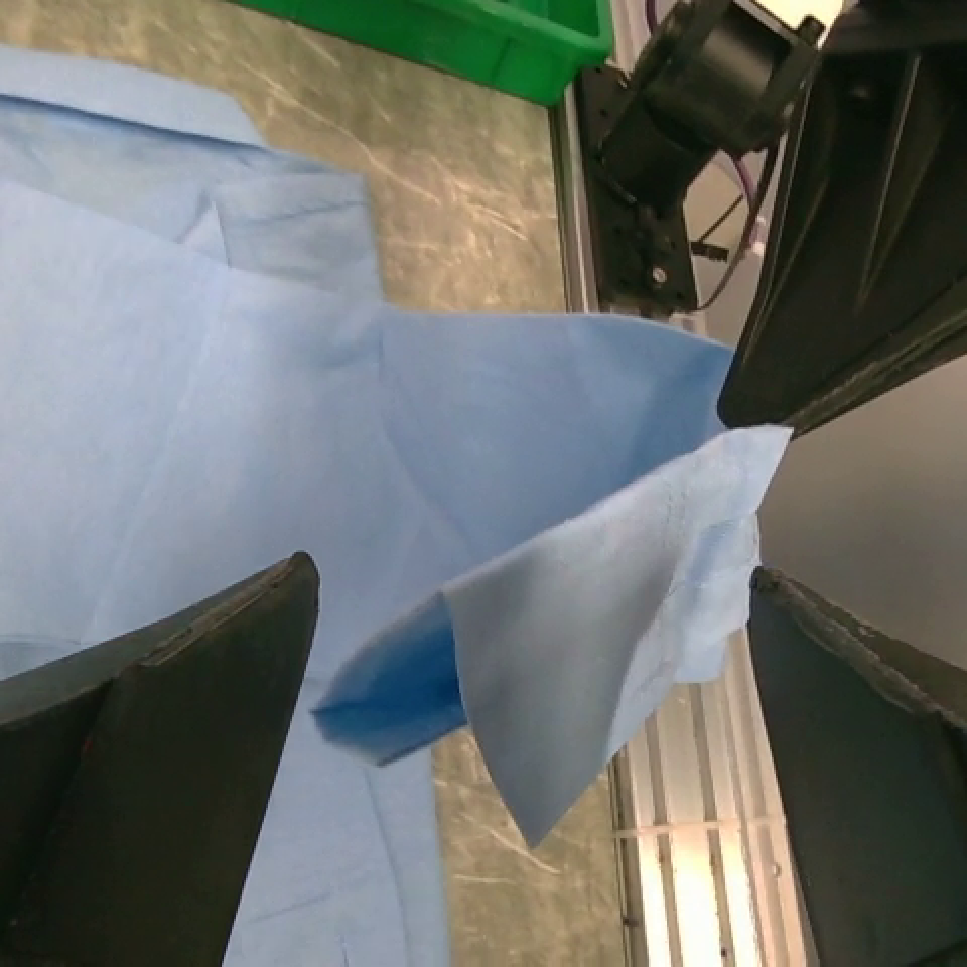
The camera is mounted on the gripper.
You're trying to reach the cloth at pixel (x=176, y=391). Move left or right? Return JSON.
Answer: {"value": "left"}
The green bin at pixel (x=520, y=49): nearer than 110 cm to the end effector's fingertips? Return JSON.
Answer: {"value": true}
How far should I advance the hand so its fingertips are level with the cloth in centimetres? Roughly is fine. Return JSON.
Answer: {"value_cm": 17}
